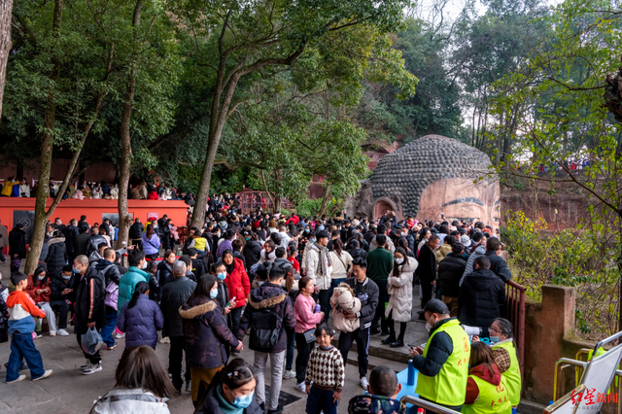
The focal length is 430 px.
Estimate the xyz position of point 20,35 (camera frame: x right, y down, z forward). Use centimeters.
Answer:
(-661, -391, 990)

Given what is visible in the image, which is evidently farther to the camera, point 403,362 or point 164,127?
point 164,127

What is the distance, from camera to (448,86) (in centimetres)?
3322

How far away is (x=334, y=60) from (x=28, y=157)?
11.6 m

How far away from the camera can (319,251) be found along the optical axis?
6.59 m

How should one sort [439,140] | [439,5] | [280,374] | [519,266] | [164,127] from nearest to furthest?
1. [280,374]
2. [519,266]
3. [164,127]
4. [439,140]
5. [439,5]

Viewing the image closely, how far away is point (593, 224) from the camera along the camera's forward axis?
5.70m

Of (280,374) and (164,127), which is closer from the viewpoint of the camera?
(280,374)

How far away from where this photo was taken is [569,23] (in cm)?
560

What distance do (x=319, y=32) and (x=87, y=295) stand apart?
27.2 ft

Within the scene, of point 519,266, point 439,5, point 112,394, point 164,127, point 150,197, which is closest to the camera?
point 112,394

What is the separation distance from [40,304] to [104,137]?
35.3ft

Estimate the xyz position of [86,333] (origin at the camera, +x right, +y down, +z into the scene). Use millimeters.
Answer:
(-2757, 1561, 5348)

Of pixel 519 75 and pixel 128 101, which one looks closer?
pixel 519 75

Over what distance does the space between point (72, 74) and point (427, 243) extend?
29.7 feet

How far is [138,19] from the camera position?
10766 millimetres

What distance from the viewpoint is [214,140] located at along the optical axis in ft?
40.8

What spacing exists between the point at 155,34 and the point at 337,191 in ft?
43.2

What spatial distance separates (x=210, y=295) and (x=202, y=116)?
14.2m

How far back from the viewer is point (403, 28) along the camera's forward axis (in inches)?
425

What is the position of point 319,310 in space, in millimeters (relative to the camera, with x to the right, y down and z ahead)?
(101, 1269, 5328)

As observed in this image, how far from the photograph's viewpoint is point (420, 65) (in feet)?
106

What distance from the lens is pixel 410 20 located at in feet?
102
